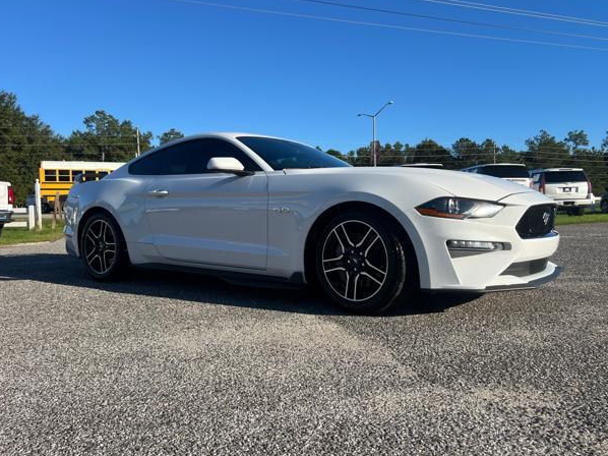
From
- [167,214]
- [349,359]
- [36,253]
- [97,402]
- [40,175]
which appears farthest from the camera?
[40,175]

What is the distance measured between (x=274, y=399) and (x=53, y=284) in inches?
151

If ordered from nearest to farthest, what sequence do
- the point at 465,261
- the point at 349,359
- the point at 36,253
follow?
the point at 349,359 < the point at 465,261 < the point at 36,253

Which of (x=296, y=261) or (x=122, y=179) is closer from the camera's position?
(x=296, y=261)

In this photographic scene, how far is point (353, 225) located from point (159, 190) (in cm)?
216

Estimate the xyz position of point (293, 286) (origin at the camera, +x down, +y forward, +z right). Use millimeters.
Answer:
(470, 3922, -86)

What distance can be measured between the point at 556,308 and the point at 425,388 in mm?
2023

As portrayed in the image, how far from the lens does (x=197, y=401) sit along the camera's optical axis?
7.15ft

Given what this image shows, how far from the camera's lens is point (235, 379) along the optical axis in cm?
244

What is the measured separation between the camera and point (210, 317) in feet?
12.0

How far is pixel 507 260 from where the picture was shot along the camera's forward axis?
11.0 ft

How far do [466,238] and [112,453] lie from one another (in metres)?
2.47

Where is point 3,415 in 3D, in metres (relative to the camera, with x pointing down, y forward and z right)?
(0.80, 2.06, -1.28)

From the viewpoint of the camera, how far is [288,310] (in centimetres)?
383

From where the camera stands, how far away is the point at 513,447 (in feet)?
5.76

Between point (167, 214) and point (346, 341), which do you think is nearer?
point (346, 341)

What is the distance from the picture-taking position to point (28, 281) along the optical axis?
5291 mm

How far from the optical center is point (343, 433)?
6.17 feet

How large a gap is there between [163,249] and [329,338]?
2285 mm

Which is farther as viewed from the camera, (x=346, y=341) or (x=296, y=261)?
(x=296, y=261)

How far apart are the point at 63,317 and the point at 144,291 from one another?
1.03 metres

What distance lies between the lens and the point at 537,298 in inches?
163

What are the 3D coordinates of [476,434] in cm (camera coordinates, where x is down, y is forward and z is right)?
(78, 186, 66)
